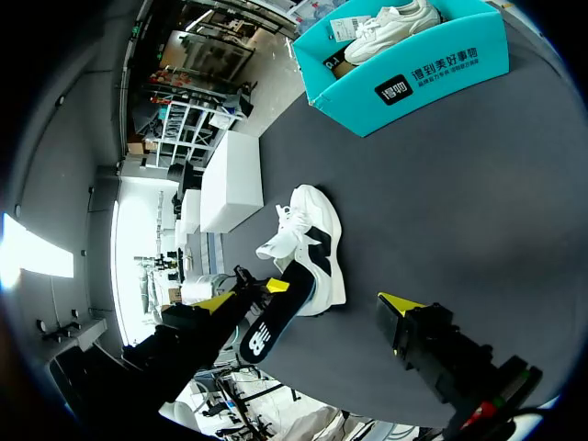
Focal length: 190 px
Q1. Pick the farther one: the white box at pixel (230, 179) or the shoe at pixel (316, 243).
A1. white box

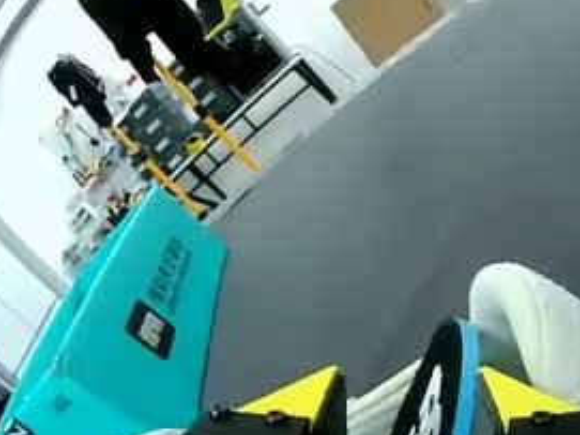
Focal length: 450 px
Q2. Pick the farther one: the spot at (437, 288) or the shoe at pixel (576, 328).
A2. spot at (437, 288)

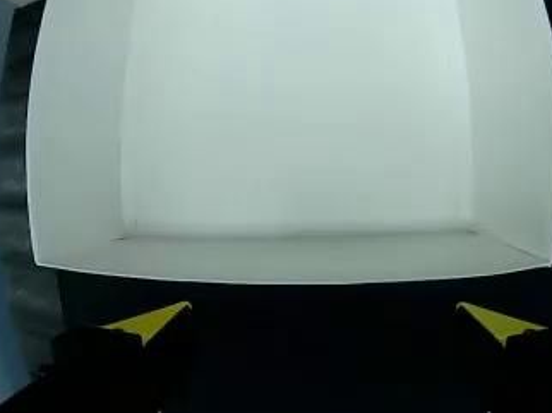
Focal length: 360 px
Q3. Pick the farther one: the white box at pixel (81, 96) or the spot at (227, 156).
A3. spot at (227, 156)

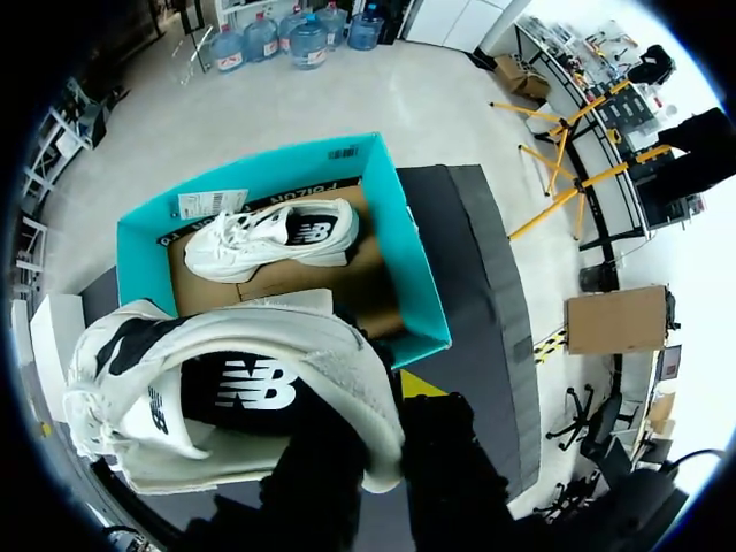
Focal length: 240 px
Q4. Pick the farther one: the teal wall at pixel (397, 265) or the spot at (523, 176).
A4. spot at (523, 176)

